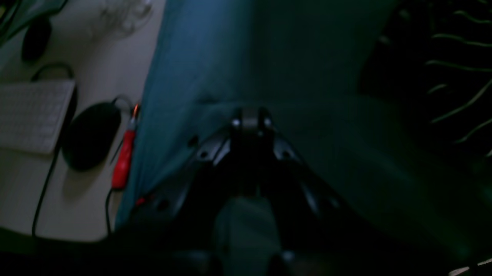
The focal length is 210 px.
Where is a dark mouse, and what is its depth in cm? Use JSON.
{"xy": [90, 133], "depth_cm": 30.4}
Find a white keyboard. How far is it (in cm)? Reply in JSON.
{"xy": [34, 115], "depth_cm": 35.7}
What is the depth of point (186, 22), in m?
0.354
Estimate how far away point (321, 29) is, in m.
0.285
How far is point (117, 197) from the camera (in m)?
0.281
